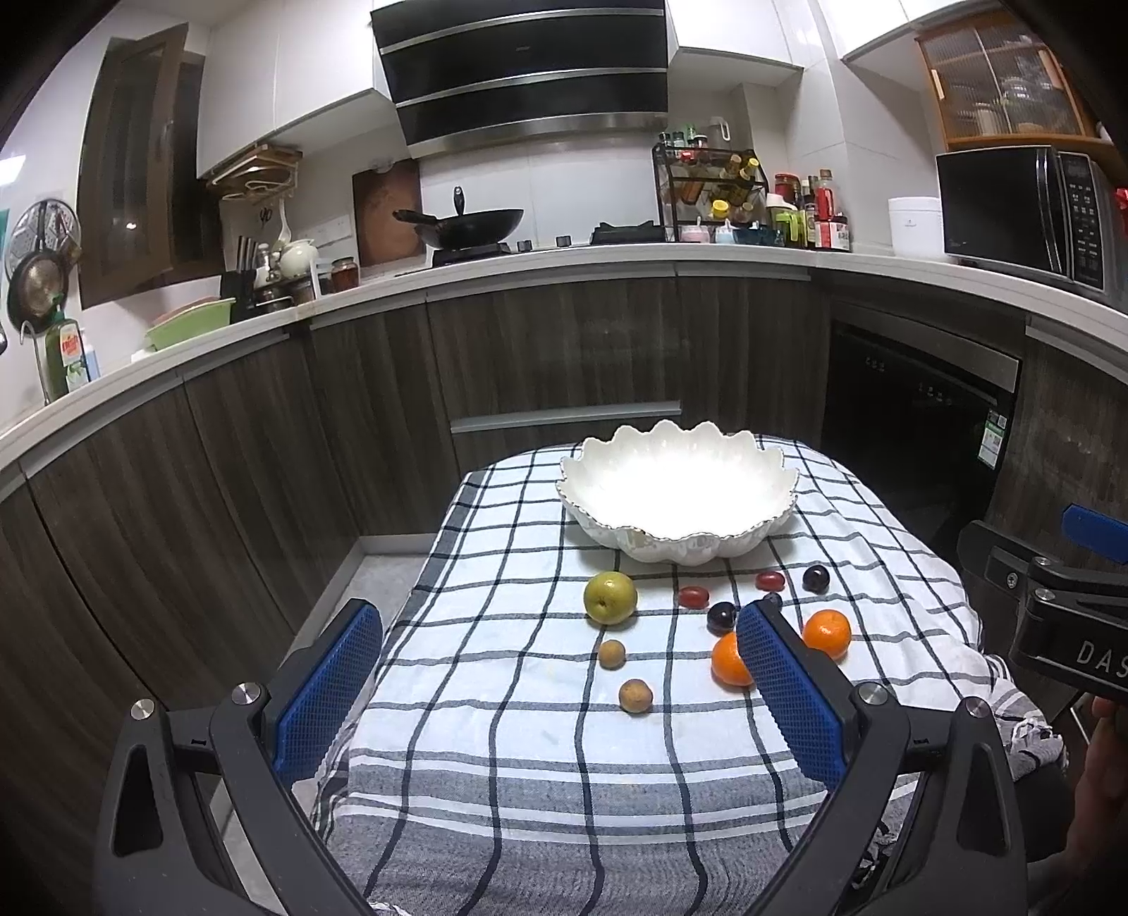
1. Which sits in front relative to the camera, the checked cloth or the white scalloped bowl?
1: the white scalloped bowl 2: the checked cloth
2
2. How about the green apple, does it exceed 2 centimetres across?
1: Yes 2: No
1
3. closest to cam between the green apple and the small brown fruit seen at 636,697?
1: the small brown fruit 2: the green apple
1
